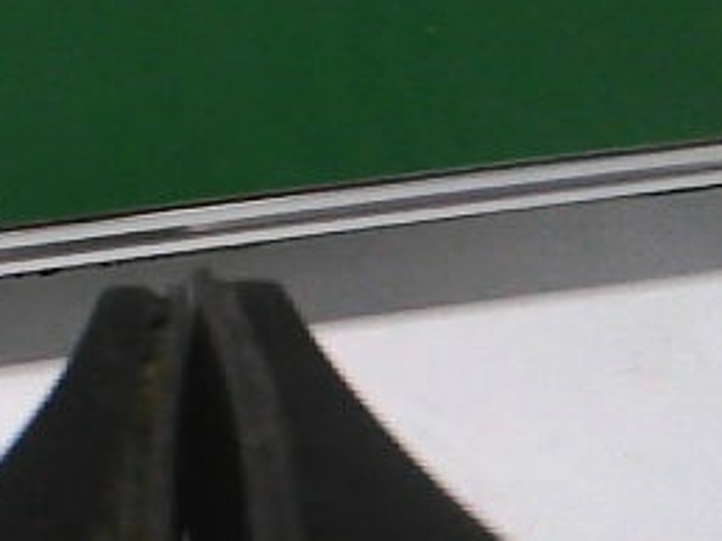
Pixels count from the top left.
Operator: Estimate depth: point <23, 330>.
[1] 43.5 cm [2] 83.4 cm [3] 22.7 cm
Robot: [1] 43.5 cm
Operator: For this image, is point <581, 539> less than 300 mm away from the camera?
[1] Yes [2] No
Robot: [2] No
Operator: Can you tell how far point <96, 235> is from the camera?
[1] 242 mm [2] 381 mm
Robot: [2] 381 mm
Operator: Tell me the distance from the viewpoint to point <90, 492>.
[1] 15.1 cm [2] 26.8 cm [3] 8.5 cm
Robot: [3] 8.5 cm
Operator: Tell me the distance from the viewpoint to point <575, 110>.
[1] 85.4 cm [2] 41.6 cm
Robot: [2] 41.6 cm
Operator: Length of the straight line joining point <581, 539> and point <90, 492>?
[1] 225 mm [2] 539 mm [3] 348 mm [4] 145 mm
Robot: [3] 348 mm
